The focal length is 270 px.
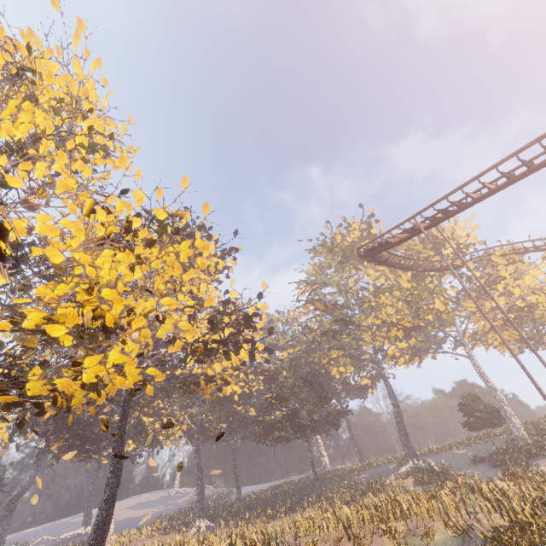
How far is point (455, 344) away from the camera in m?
47.0

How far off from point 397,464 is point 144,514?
181 feet

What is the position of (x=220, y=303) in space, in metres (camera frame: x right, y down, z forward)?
(-11.01, 6.36, 57.31)

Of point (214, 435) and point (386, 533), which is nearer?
point (386, 533)

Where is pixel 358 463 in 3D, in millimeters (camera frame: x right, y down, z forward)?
(15517, 34507, 49406)

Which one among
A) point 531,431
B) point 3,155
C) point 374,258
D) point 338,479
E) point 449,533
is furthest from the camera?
point 338,479

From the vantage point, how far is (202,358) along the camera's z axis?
81.1 ft

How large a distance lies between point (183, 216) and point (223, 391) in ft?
82.1

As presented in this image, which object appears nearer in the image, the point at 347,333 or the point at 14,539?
the point at 347,333

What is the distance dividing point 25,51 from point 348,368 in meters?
53.2

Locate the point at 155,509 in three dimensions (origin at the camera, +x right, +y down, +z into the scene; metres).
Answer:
(-26.61, 53.71, 61.94)

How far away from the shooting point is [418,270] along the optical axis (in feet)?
111

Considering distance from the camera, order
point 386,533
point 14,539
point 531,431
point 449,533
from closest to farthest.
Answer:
point 449,533
point 386,533
point 531,431
point 14,539

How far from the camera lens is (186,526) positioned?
37375mm

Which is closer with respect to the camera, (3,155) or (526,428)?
(3,155)

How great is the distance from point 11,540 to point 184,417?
171 feet

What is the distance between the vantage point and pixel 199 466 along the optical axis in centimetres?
4138

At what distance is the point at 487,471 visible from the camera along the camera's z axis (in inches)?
1065

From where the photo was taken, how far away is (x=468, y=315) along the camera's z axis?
137ft

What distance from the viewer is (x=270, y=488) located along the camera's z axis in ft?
160

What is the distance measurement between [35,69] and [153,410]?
145ft

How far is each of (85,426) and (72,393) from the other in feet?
111

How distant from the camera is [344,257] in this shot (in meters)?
50.0
